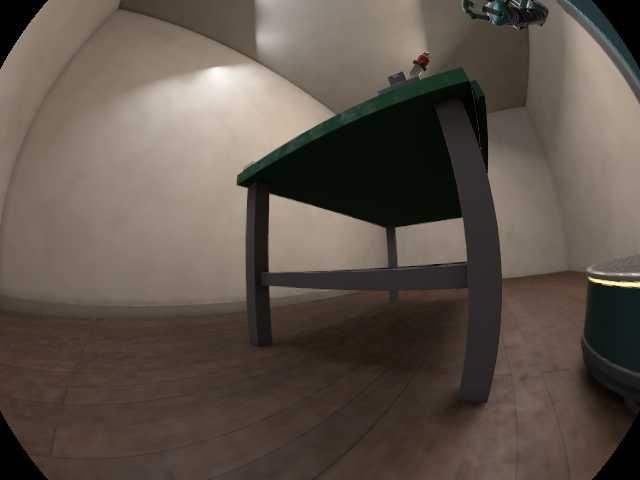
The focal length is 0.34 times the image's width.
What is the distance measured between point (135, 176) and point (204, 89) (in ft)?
3.26

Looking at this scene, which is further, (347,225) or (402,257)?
(402,257)

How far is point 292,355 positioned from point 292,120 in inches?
92.10

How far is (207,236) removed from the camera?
141.4 centimetres

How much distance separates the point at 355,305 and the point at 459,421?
148.8 centimetres

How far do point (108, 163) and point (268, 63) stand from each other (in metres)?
2.01

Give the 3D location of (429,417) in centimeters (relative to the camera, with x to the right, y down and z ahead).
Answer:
(21.1, 34.2, 28.5)

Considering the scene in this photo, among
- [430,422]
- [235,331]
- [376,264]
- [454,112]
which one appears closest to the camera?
[430,422]

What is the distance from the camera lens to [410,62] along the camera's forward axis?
182.8 centimetres

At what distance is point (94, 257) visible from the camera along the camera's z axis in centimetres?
78.6

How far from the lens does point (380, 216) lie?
1.54 m

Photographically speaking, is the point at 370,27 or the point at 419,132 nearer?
the point at 419,132

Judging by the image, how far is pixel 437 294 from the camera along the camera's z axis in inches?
73.54

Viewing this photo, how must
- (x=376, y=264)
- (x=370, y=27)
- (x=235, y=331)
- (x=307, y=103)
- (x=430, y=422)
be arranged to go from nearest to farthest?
1. (x=430, y=422)
2. (x=235, y=331)
3. (x=370, y=27)
4. (x=307, y=103)
5. (x=376, y=264)

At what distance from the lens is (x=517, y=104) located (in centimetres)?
195.5

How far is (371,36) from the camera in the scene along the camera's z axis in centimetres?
153.3

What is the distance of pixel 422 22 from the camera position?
122.8 cm

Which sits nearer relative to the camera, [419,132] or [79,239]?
[419,132]

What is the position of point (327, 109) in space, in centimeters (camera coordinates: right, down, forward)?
(11.0, -190.6, 280.5)

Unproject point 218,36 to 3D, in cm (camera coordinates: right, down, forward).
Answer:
(-104.5, -209.5, 137.4)

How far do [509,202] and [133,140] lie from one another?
417.4 centimetres

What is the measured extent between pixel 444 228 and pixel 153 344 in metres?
3.50

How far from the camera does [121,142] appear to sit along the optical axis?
3.013ft
